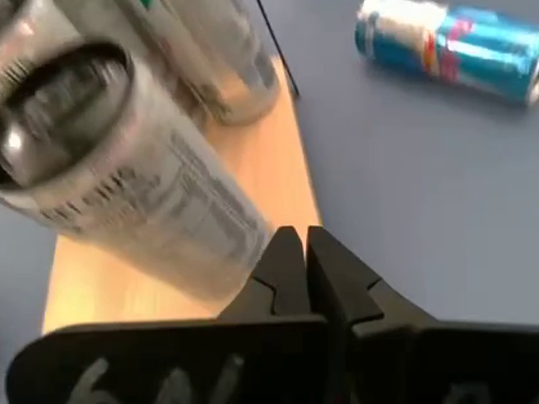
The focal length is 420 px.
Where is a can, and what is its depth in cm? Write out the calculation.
Position in the image: (468, 45)
Edge pixels: (450, 83), (465, 7)
Size in pixels = √((465 − 450)² + (83 − 7)²) = 77 px
Real size ≈ 5.0 cm
Depth = focal length × real size ÷ size in pixels = 420 × 5.0 ÷ 77 = 27.3 cm
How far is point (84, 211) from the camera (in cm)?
11.7
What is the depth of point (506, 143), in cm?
26.4
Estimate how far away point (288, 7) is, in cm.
43.0
